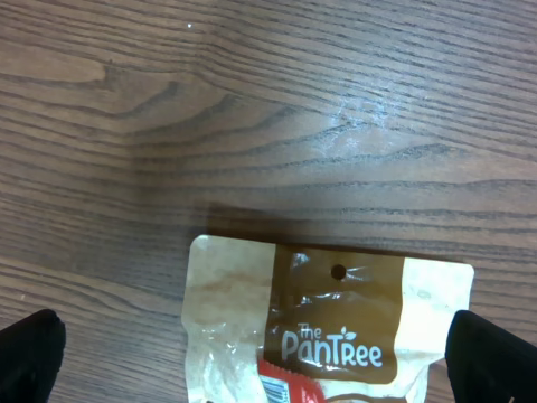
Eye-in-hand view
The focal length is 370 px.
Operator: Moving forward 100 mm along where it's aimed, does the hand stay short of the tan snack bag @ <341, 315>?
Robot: No.
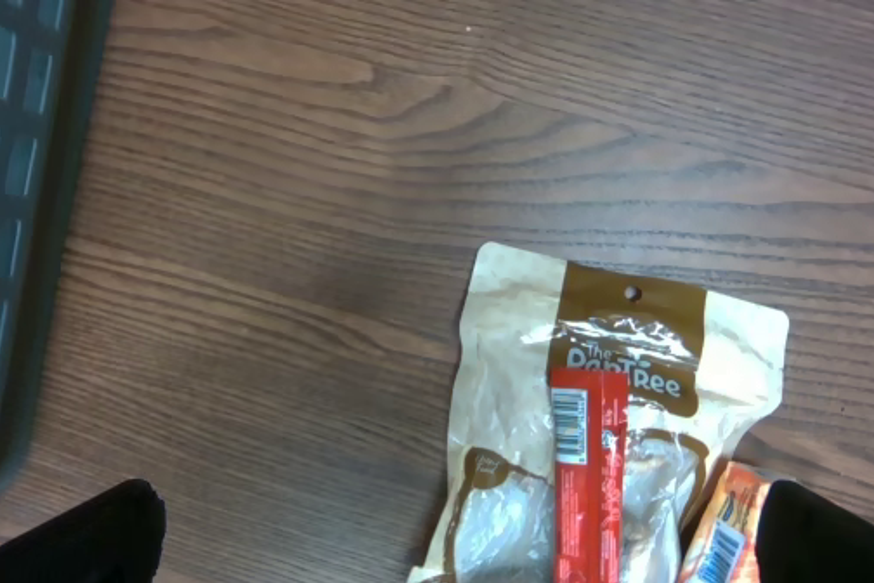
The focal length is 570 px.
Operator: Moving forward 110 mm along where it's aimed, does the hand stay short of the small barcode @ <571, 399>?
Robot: Yes.
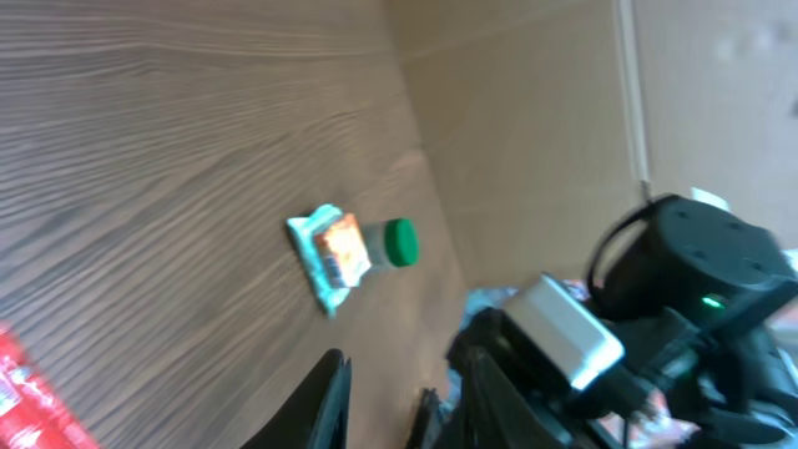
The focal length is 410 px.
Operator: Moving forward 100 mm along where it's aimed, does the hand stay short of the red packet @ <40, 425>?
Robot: No.
